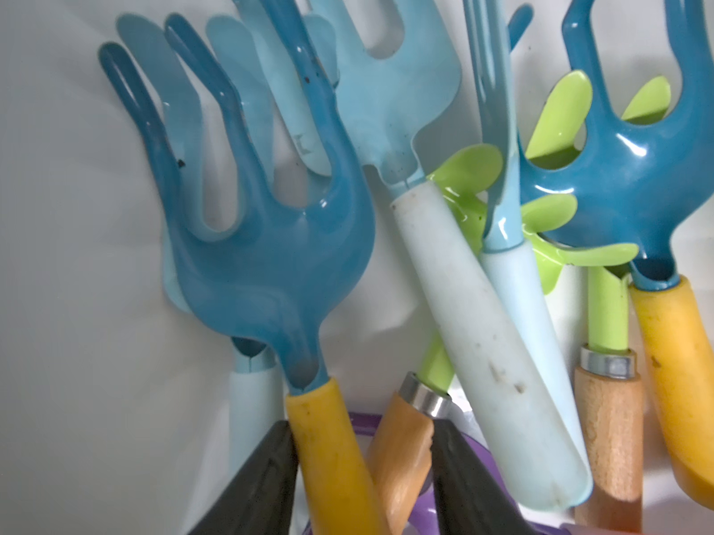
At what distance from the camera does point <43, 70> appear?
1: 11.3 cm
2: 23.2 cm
1

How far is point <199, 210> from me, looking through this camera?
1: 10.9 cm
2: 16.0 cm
1

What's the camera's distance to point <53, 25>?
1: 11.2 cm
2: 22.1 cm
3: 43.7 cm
1

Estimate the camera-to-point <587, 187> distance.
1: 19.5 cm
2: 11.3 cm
2

